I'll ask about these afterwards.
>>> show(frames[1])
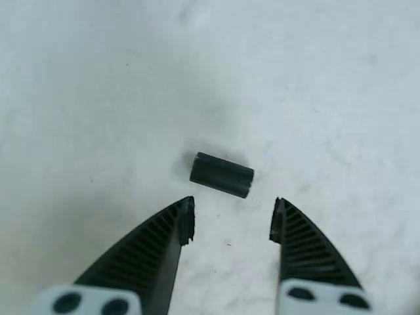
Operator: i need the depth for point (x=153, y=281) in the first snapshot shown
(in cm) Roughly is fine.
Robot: 8 centimeters
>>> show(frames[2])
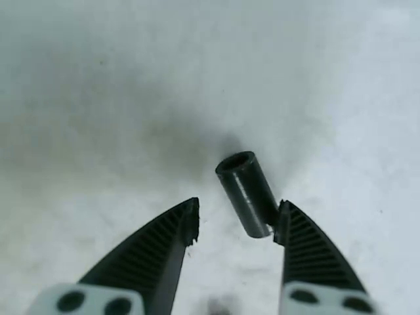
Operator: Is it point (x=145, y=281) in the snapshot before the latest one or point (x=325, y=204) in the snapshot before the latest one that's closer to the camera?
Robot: Point (x=145, y=281) in the snapshot before the latest one
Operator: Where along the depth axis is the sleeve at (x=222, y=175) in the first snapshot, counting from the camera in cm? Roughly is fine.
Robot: 16 centimeters
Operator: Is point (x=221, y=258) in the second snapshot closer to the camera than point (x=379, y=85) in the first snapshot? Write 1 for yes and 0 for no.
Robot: 1
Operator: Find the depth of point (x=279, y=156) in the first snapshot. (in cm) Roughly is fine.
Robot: 17 centimeters
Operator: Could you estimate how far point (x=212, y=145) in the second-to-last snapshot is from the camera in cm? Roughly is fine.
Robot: 17 centimeters
